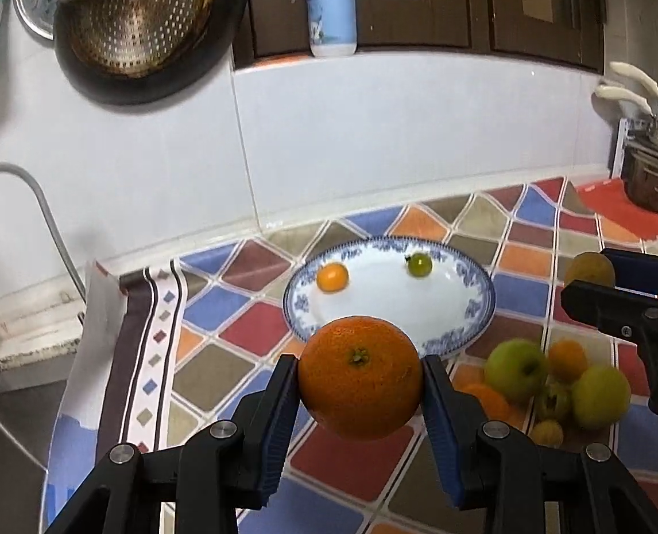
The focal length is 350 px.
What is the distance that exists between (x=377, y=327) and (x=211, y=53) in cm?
36.0

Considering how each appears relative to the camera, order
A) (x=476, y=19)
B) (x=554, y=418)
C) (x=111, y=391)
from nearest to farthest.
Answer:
(x=554, y=418), (x=111, y=391), (x=476, y=19)

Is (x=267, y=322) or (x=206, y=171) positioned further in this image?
(x=206, y=171)

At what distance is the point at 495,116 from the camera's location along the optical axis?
464mm

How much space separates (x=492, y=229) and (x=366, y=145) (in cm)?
22.0

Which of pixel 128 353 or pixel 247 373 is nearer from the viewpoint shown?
pixel 247 373

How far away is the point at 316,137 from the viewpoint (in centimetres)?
41.9

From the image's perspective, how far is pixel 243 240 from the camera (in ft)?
1.417

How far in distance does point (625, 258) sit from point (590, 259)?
19 millimetres

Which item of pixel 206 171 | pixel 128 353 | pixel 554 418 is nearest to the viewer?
pixel 554 418

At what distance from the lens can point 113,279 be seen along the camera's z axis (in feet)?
1.281

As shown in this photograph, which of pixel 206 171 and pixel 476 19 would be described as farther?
pixel 476 19

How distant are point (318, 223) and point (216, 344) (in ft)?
0.654

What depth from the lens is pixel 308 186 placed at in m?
0.450

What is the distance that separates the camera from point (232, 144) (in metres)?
0.396

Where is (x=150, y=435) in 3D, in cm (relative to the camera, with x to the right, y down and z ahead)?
(-15.6, 14.2, 25.0)

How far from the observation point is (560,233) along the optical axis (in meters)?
0.447

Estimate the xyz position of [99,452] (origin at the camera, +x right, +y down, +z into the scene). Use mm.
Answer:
(-212, 165, 237)

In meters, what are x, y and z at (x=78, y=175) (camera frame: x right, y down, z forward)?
(-0.316, -0.115, 0.351)

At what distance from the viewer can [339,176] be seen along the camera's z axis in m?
0.454

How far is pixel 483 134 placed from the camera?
47.4 centimetres

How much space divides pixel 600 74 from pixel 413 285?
701 millimetres

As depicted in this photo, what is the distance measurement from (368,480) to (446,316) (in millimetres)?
180
